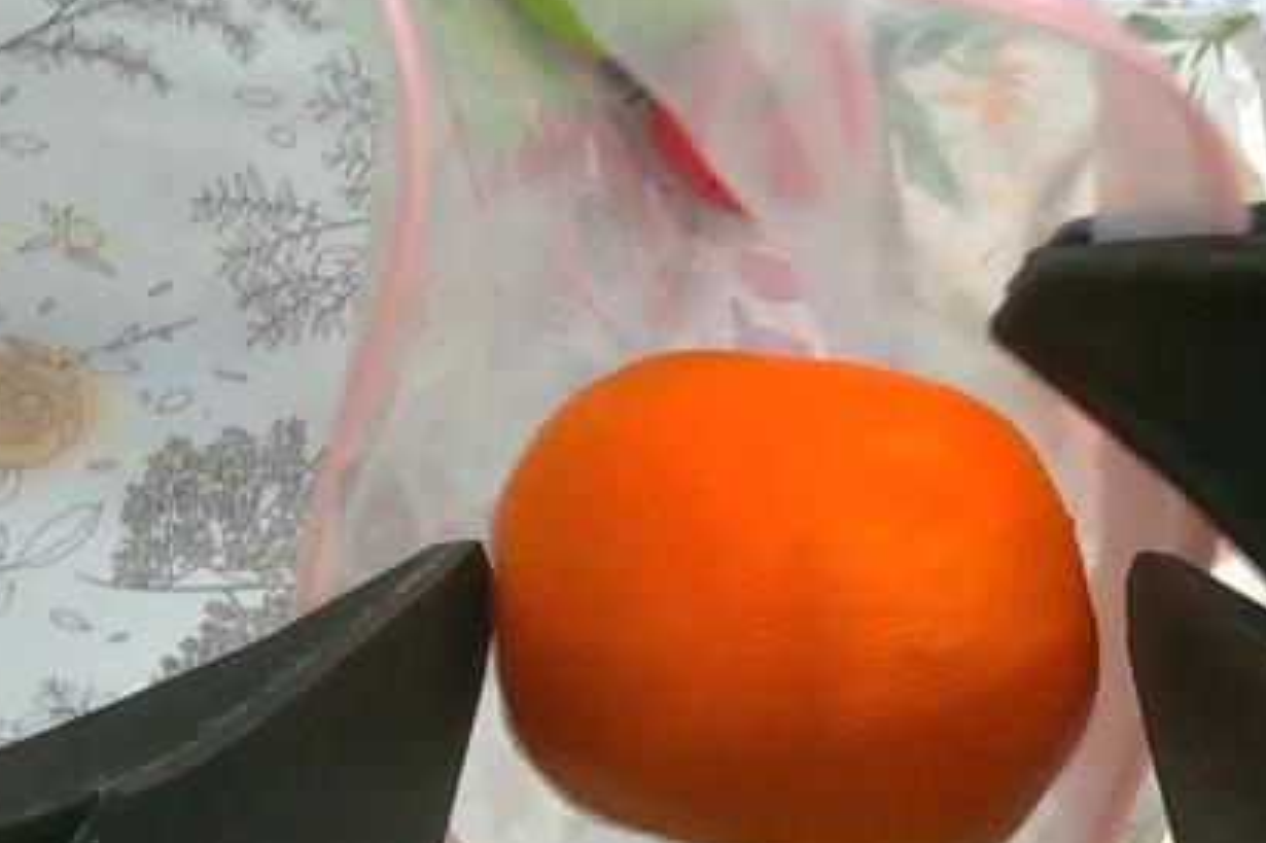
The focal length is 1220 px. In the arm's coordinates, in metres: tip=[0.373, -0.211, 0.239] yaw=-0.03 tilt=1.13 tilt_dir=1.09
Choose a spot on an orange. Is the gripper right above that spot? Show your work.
Orange: pixel (795, 612)
Spot straight below the gripper: (804, 577)
Error right in the image ~ -0.019 m
Error up in the image ~ -0.002 m
Image right, in the arm's axes = (cos(yaw), sin(yaw)) = (cos(-0.03), sin(-0.03)) = (1.000, -0.030)
Image up, in the arm's axes = (-sin(yaw), cos(yaw)) = (0.030, 1.000)
Move = error right * image right + error up * image up = -0.019 * (1.000, -0.030) + (-0.002) * (0.030, 1.000) = (-0.019, -0.001) m
New position = tip + move = (0.373, -0.211) + (-0.019, -0.001) = (0.354, -0.212) m
Length of the move = sqrt((-0.019)**2 + (-0.001)**2) = 0.019 m
Lined up (within 0.02 m)? 0.019 < 0.02, so yes
